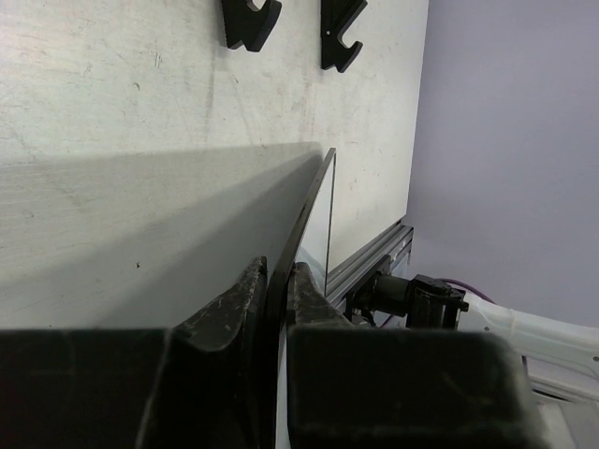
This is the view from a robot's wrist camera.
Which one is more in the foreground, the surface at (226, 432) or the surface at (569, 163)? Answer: surface at (226, 432)
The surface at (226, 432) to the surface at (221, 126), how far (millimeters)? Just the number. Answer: 207
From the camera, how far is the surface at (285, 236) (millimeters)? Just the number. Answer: 344
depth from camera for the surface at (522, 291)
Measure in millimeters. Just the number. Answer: 759
